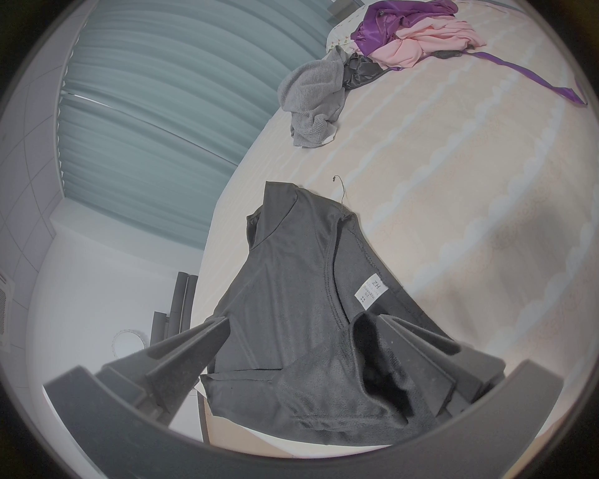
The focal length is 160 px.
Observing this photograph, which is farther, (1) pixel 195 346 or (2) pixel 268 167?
(2) pixel 268 167

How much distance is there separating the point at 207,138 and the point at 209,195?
675 mm

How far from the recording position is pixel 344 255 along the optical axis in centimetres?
17.8

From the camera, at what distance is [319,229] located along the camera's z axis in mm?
214

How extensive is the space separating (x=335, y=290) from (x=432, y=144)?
0.194 metres

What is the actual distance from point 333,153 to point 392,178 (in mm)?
137

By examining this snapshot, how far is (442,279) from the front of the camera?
0.326ft

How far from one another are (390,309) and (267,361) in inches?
7.83

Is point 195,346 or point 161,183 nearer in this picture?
point 195,346

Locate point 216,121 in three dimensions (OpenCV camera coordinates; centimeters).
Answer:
(-72.4, -102.6, 111.6)

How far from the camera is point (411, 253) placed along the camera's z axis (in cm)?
12.6

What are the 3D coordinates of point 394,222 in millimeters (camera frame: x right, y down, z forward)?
(95, -17, 148)

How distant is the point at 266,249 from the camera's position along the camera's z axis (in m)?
0.314

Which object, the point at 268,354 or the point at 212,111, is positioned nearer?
the point at 268,354

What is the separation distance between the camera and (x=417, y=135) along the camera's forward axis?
145mm

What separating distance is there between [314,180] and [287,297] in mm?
200

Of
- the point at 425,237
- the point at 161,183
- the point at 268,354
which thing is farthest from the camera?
the point at 161,183

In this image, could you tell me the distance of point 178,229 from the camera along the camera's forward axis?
2.056 meters

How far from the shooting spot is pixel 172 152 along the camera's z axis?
122.9 centimetres

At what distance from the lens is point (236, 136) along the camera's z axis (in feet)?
4.107

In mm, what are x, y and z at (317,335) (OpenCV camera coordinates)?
(20, 107, 165)

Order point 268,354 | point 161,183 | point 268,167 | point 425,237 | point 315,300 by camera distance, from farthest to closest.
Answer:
point 161,183 → point 268,167 → point 268,354 → point 315,300 → point 425,237

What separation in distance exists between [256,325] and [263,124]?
59.54 inches
